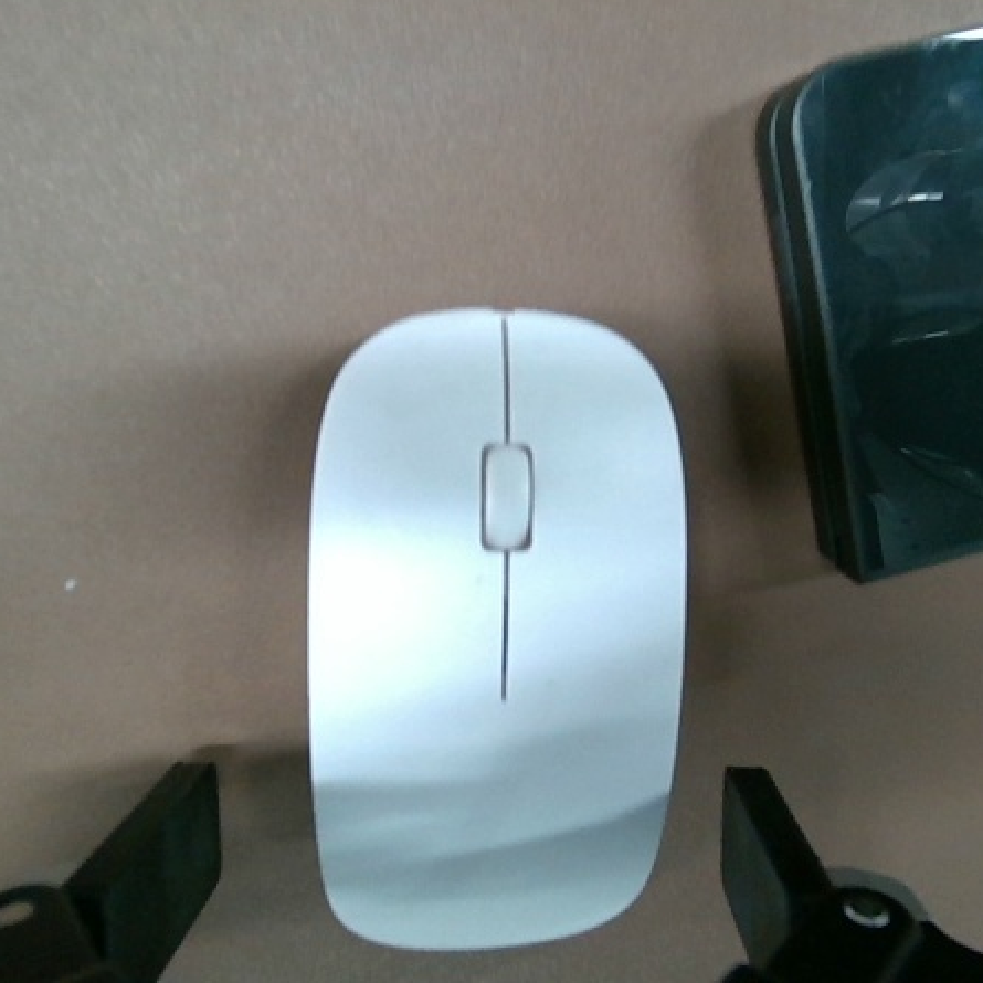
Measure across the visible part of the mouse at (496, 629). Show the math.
Physical size: about 6.0 cm
Edge pixels: (308, 629), (685, 629)
Size in pixels = 685 - 308 = 377 px
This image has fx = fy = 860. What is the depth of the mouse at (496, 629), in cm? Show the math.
Distance from the camera = focal length * physical size / size in pixels = 860 * 6.0 / 377 = 13.7 cm
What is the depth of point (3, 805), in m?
0.149
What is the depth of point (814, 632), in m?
0.163
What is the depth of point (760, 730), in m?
0.166
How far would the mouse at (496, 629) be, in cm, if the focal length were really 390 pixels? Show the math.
Distance from the camera = focal length * physical size / size in pixels = 390 * 6.0 / 377 = 6.2 cm
